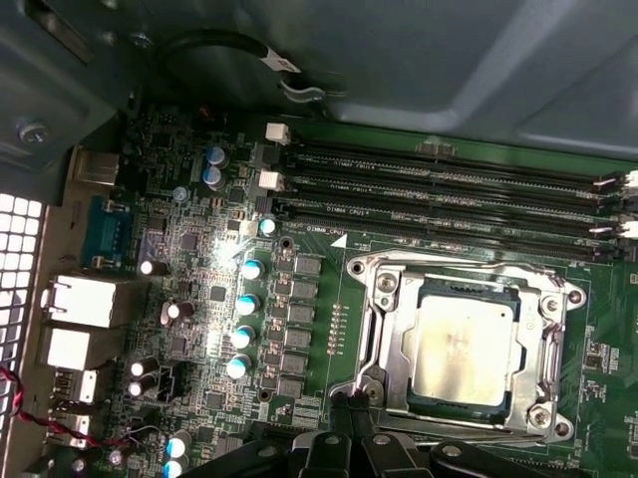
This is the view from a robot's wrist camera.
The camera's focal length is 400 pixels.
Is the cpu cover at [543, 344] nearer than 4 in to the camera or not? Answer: No.
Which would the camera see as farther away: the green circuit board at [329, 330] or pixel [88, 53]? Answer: The green circuit board at [329, 330].
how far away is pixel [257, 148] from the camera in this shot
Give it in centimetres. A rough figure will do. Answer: Around 17 cm.
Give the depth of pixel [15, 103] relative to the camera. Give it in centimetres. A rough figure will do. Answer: Around 10 cm.
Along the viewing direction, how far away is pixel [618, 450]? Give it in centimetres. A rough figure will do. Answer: Around 16 cm.
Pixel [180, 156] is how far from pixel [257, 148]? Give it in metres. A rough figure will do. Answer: Around 0.04 m.
